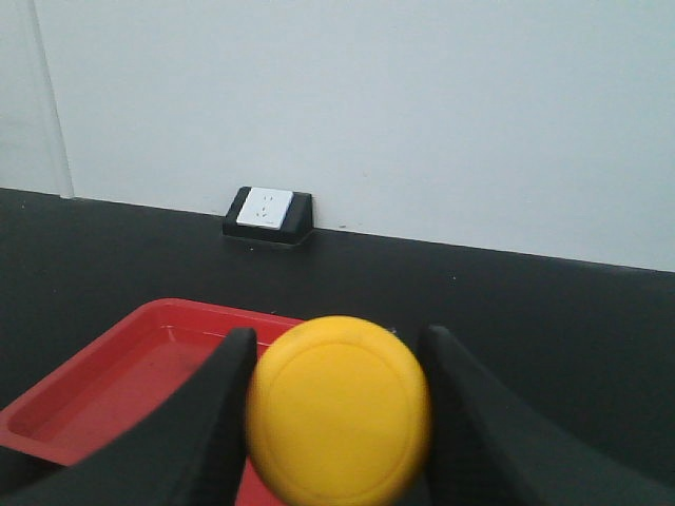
Is the spot at (248, 410) nearer the camera than the spot at (84, 49) is? Reply YES or NO.
Answer: YES
Is the spot at (404, 200) nearer the camera than the spot at (400, 461) is? Reply YES or NO.
Answer: NO
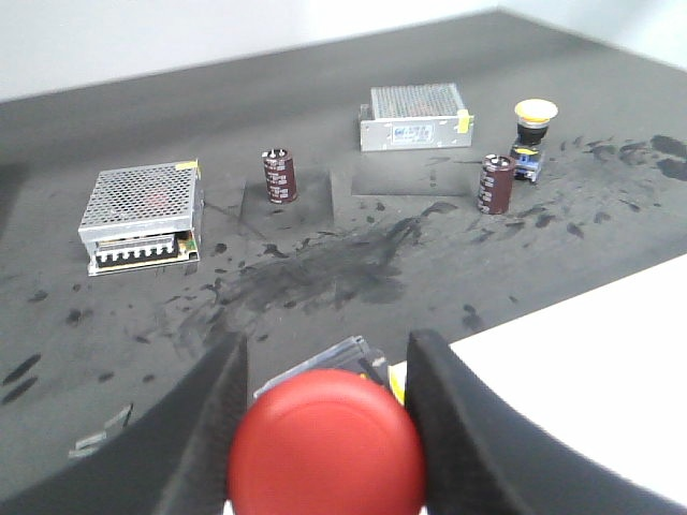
Is the spot at (174, 296) nearer the camera than the spot at (625, 401) is? Reply YES or NO.
Answer: NO
Is the spot at (392, 347) nearer the camera than the spot at (578, 165) is? Reply YES or NO.
Answer: YES
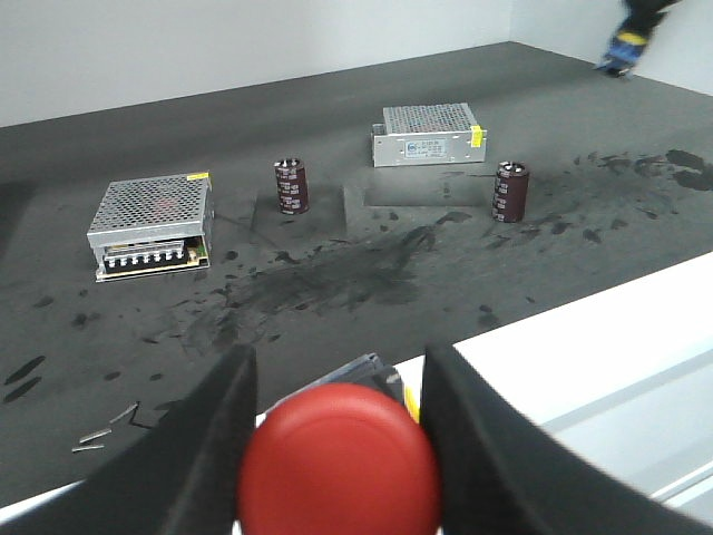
Is the spot at (185, 341) nearer the camera than the spot at (37, 453) is? Reply YES or NO.
Answer: NO
Is the spot at (485, 332) nearer the camera than the spot at (309, 242) is? Reply YES or NO.
Answer: YES
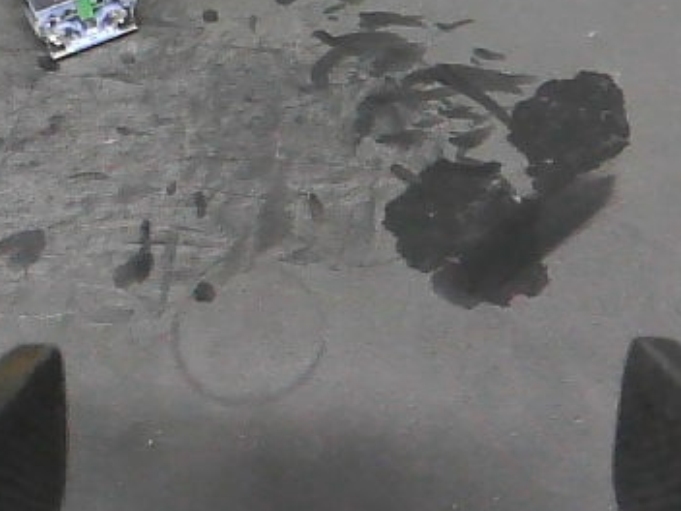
Is the spot at (511, 26) nearer the camera than the spot at (88, 353) is? Reply YES or NO.
Answer: NO
Is the spot at (327, 169) nearer the camera than the spot at (312, 397) is? Reply YES or NO.
Answer: NO
